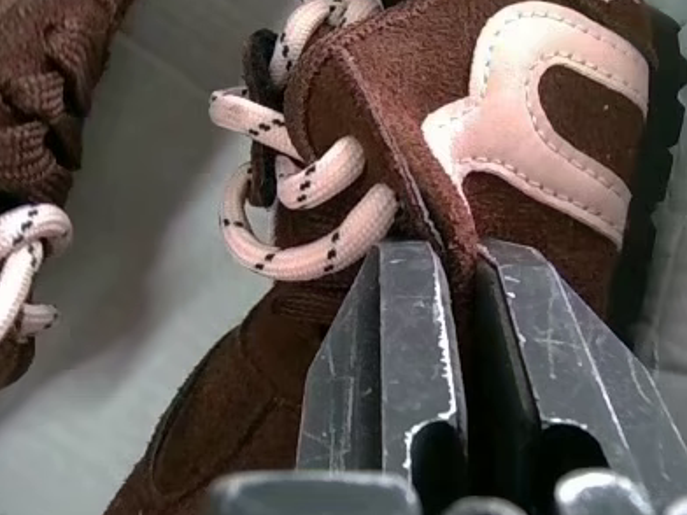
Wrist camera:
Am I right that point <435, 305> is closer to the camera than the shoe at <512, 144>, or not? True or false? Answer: True.
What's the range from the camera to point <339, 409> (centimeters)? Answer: Approximately 6.8 centimeters.
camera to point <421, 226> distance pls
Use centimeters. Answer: Approximately 9.3 centimeters.
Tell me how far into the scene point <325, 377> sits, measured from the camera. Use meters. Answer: Approximately 0.072 meters.
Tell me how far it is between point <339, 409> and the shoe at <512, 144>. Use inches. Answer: Approximately 2.3 inches.
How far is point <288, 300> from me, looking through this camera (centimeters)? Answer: Approximately 10.9 centimeters.
